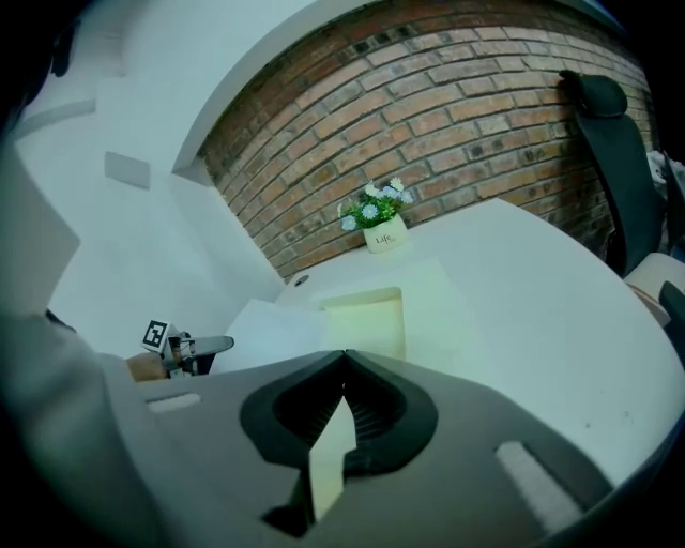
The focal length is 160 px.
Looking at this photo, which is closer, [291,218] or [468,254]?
[468,254]

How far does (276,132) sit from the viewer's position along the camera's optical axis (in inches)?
15.57

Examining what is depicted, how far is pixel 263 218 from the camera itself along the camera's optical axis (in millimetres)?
583

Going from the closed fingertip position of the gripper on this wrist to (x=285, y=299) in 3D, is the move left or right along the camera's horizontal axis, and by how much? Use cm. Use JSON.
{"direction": "left", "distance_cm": 20.9}

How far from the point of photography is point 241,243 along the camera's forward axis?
613 millimetres

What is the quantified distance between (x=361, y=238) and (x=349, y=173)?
0.210 metres

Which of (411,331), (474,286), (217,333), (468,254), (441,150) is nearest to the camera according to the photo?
(411,331)

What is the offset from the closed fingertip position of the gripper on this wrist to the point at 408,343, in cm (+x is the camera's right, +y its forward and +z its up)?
(6.6, 3.9, -1.7)

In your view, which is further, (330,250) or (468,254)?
(330,250)

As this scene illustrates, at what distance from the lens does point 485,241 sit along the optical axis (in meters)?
0.263

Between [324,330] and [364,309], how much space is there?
88 mm

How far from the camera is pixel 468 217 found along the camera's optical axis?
1.178 ft

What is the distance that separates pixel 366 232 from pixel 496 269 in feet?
1.041

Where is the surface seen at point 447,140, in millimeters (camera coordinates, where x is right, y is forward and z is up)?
(271, 324, 353)

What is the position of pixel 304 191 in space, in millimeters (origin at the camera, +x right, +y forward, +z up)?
(-142, 494, 266)

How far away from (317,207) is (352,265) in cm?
23.4

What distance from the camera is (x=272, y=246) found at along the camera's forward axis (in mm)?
648

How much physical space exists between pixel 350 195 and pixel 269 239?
15.10 inches

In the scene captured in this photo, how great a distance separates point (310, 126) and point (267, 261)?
1.848ft

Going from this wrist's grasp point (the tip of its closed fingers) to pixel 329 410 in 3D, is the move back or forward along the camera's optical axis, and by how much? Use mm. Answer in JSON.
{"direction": "back", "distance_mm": 20}

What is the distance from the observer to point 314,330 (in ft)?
1.033

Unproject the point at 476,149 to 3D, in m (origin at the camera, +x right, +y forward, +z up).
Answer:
(0.357, 0.311, 0.337)

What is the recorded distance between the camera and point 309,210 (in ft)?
1.733

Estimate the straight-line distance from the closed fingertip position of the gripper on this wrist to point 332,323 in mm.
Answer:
208

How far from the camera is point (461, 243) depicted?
0.984ft

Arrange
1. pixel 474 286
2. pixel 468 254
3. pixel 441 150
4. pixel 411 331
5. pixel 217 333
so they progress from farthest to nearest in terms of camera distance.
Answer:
pixel 217 333 > pixel 441 150 > pixel 468 254 > pixel 474 286 > pixel 411 331

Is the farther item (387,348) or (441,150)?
(441,150)
